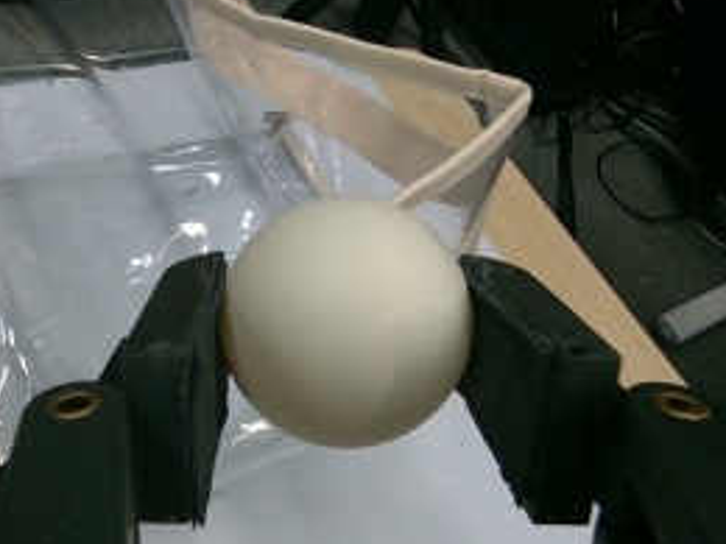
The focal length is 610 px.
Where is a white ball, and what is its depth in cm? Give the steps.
Pixel: (347, 316)
Edge pixels: (224, 322), (470, 322)
Size in the image = 470 − 224 = 246 px
Actual size ≈ 3.6 cm
Distance = focal length × actual size / size in the image = 610 × 3.6 / 246 = 8.9 cm
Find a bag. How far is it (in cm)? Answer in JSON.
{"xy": [29, 149], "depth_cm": 36.9}
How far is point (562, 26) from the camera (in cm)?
140.3
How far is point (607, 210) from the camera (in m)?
1.456
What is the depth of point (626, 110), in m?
1.663
